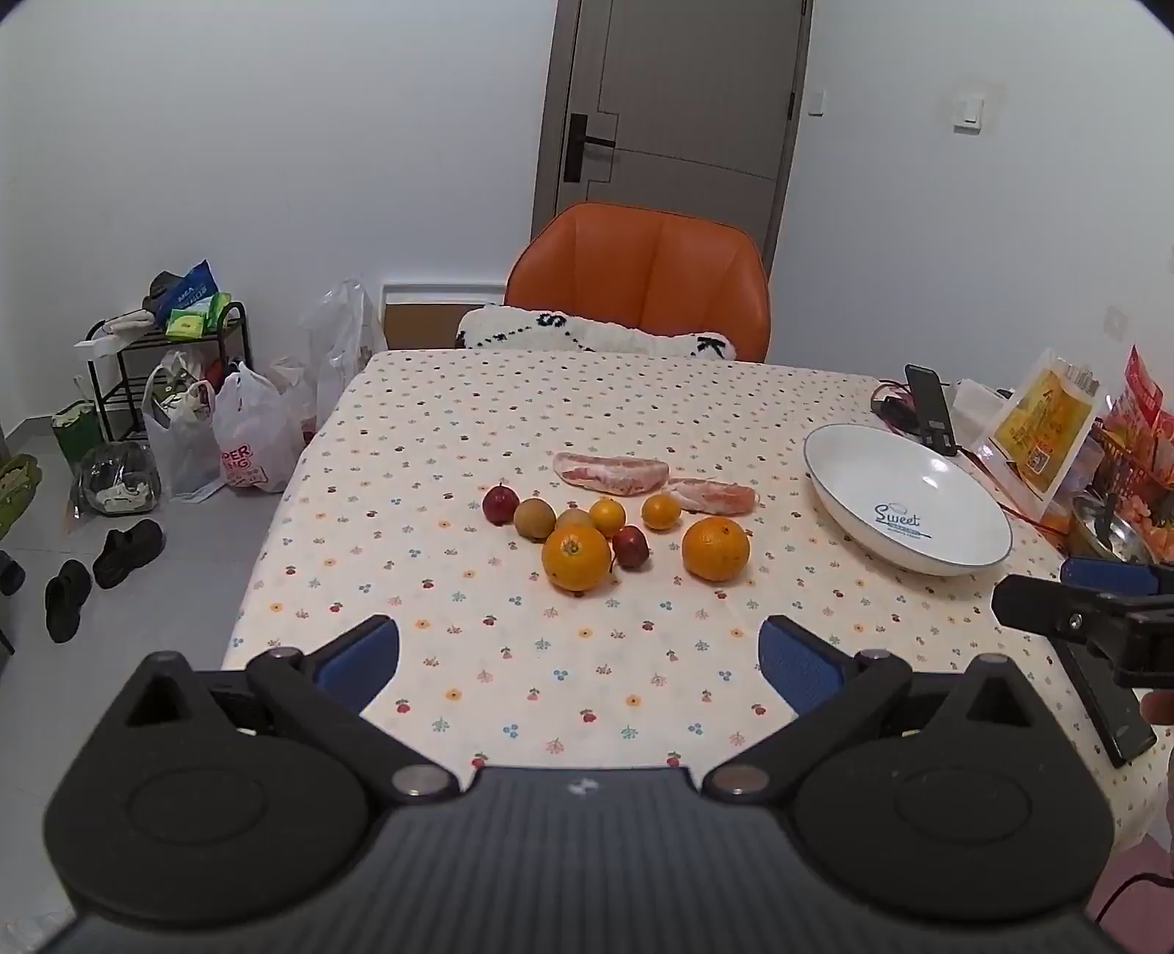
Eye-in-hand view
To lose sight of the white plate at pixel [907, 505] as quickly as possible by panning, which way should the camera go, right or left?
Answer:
left
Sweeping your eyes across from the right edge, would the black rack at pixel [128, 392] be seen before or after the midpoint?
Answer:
after
